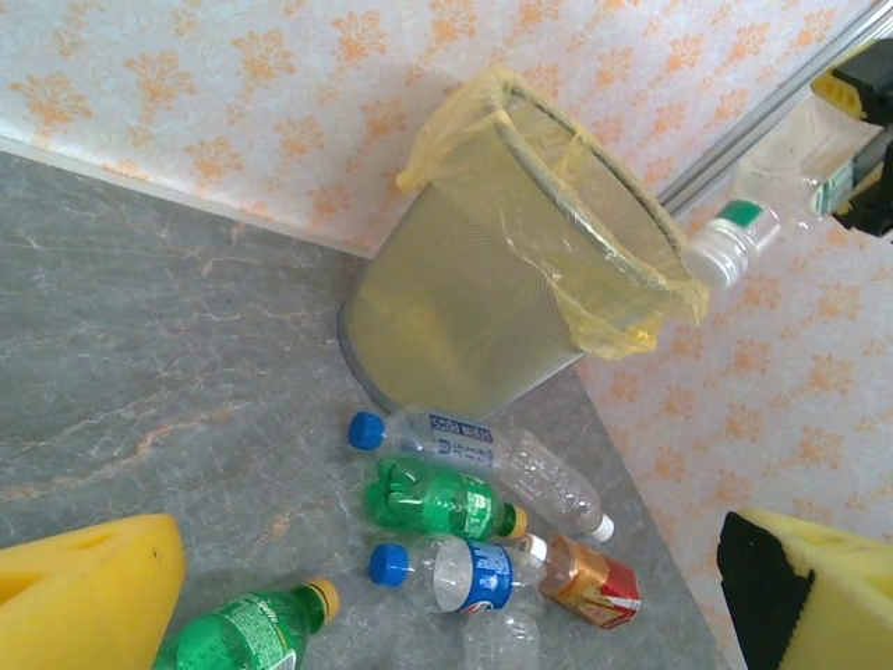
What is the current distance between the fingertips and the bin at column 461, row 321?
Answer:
39.0 centimeters
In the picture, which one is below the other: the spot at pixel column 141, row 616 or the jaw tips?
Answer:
the spot at pixel column 141, row 616
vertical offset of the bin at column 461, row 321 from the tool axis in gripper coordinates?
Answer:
12.6 centimeters down
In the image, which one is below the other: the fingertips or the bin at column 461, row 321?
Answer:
the fingertips
